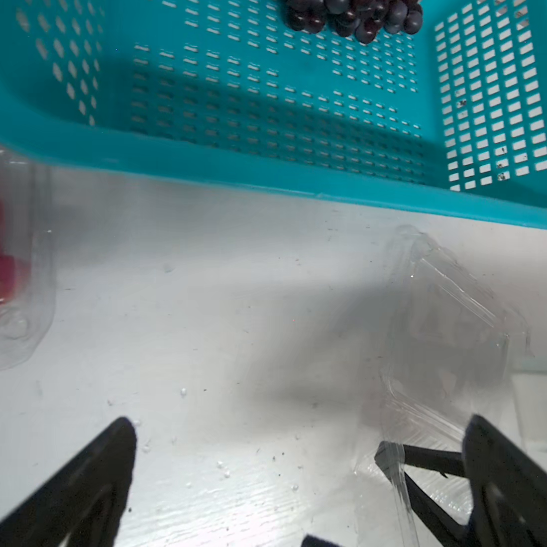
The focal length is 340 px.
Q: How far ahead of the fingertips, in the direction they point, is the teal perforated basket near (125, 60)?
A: 176 millimetres.
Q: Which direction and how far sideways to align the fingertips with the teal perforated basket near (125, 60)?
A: Left: 109 millimetres.
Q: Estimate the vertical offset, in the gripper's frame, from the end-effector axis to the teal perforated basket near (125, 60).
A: Up: 88 millimetres.
